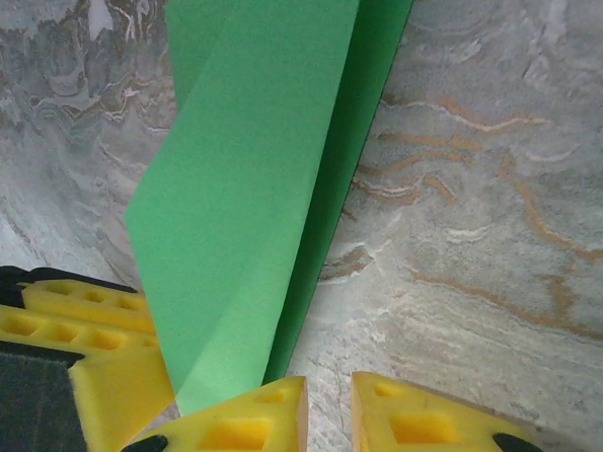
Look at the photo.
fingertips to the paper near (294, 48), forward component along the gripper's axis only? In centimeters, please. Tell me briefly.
1.5 cm ahead.

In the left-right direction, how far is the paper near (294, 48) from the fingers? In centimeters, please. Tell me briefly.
0.7 cm to the left.

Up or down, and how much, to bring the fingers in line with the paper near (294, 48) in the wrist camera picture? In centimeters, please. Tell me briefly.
It's 7.4 cm up.

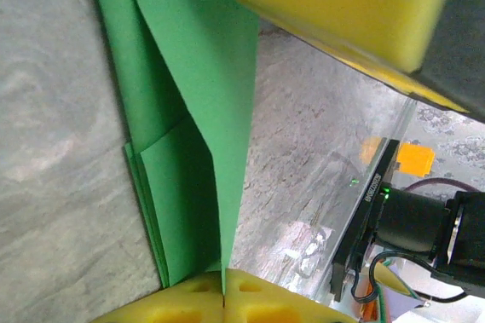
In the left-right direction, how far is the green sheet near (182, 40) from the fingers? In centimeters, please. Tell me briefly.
0.7 cm to the left.

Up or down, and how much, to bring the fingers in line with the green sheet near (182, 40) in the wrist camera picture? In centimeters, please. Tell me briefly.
It's 6.6 cm up.

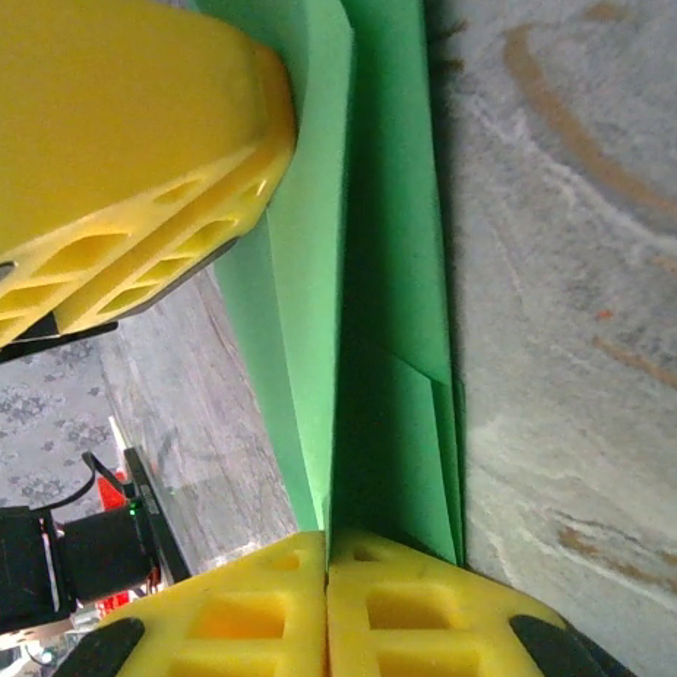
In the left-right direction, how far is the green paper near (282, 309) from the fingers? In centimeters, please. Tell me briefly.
0.8 cm to the left.

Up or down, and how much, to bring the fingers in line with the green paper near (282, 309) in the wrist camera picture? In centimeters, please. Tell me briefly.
It's 3.4 cm up.

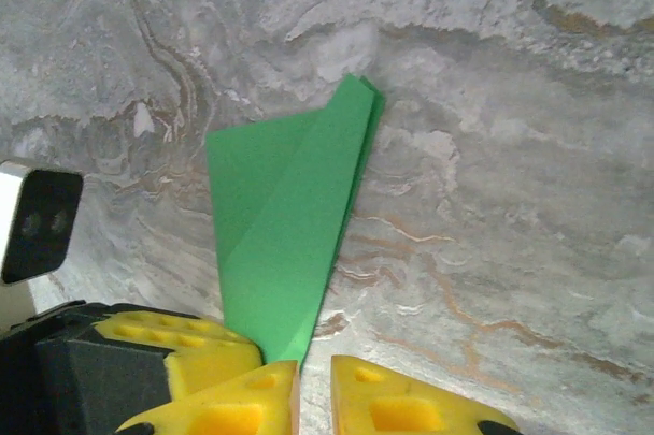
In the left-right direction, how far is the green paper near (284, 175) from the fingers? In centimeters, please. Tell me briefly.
1.1 cm to the left.

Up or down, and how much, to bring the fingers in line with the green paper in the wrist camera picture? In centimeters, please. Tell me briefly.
It's 2.1 cm up.

